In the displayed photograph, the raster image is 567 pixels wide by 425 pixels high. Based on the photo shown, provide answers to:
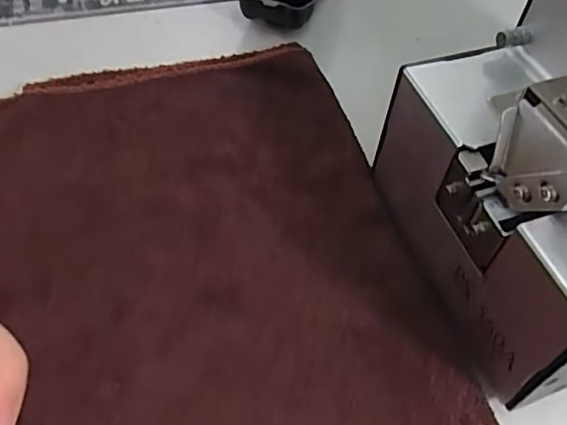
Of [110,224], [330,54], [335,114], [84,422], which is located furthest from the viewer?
[330,54]

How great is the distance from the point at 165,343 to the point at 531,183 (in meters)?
0.156

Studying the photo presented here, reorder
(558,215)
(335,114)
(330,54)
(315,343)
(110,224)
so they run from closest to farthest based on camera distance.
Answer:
(558,215) < (315,343) < (110,224) < (335,114) < (330,54)

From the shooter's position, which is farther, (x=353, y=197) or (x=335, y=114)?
(x=335, y=114)

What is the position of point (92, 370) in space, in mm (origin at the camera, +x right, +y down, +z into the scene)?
(-75, 61, 230)

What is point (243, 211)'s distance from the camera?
0.276 metres

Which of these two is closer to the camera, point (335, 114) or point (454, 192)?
point (454, 192)

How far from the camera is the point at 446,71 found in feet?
0.768

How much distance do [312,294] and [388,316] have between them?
1.35 inches

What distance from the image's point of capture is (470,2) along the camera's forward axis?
0.420m

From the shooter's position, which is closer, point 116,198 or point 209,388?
point 209,388

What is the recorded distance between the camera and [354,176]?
0.290 m

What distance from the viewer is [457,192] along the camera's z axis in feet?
0.717

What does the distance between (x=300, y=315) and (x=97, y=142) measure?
143 mm

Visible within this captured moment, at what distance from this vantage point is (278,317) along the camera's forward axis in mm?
248

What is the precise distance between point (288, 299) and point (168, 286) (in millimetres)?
54

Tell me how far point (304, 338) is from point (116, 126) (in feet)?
0.498

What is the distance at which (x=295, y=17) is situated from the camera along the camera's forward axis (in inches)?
13.48

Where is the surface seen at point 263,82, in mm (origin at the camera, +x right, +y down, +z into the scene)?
(-12, -77, 325)

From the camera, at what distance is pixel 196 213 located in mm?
275

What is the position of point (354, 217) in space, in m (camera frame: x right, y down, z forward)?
(0.035, 0.002, 0.278)

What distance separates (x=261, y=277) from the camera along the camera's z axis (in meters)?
0.259

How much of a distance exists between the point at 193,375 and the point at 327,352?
55mm
